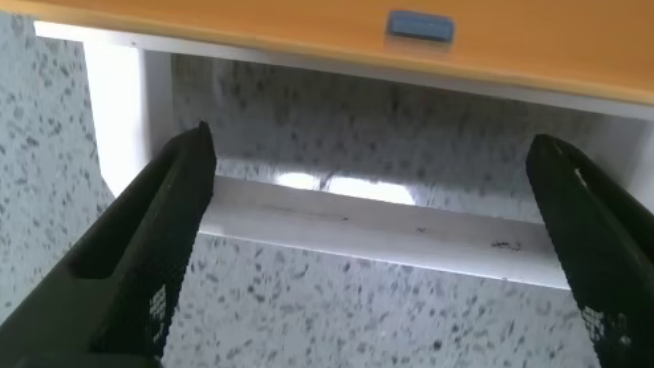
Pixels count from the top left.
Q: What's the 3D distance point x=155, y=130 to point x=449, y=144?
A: I'd say 9.0 centimeters.
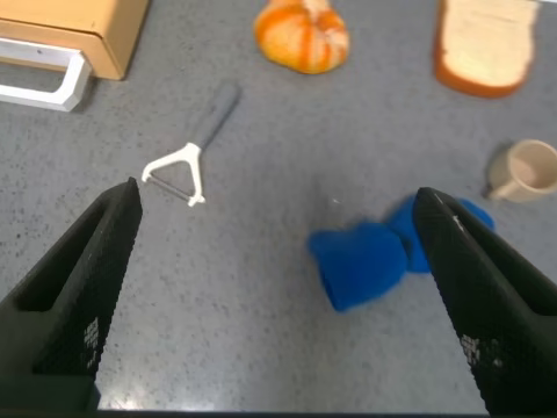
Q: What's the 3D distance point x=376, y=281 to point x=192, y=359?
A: I'd say 18.2 centimeters.
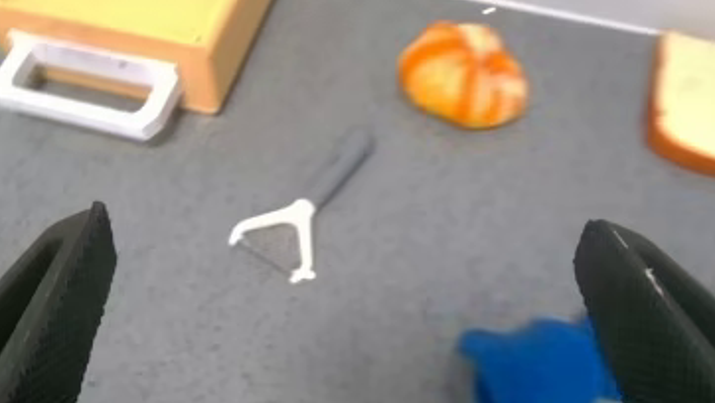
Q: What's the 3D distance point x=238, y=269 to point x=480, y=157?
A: I'd say 21.8 centimeters.
